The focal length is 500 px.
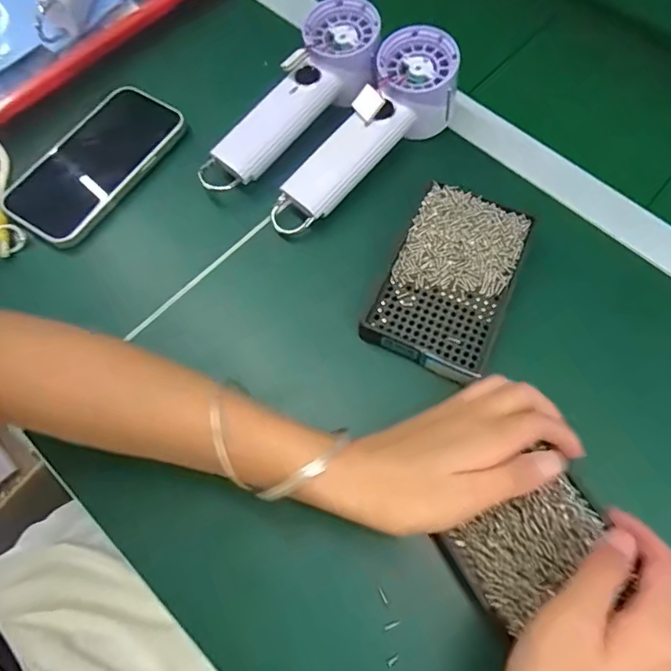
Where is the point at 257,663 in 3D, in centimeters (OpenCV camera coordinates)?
(-4.1, 17.6, 28.7)

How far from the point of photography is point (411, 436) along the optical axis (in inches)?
10.94

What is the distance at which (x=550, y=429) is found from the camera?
29.2 cm

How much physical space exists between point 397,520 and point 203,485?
115 millimetres

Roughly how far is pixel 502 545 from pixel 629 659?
80 millimetres

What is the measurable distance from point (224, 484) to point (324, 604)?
8.9 cm

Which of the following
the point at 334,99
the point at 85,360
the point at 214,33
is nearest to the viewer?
the point at 85,360

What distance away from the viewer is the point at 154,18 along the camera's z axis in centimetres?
43.7

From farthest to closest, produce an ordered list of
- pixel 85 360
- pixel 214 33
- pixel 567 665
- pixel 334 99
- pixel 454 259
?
pixel 214 33
pixel 334 99
pixel 454 259
pixel 85 360
pixel 567 665

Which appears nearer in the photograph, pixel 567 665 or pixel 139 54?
pixel 567 665

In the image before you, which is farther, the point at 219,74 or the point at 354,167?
the point at 219,74

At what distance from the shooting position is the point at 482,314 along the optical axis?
1.143ft

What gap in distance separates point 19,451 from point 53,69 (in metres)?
0.823

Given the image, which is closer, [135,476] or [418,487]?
[418,487]

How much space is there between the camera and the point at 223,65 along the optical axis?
0.438 metres

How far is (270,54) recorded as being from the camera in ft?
1.446

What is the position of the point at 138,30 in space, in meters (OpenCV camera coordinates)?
(-0.170, -0.265, 0.433)

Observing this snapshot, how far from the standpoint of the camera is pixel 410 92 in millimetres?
369

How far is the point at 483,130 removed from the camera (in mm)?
421

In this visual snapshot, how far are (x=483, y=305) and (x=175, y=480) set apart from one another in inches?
8.96

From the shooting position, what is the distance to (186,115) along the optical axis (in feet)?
1.439

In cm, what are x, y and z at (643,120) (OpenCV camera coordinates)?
(39.1, -27.3, 60.0)

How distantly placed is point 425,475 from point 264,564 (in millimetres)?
111
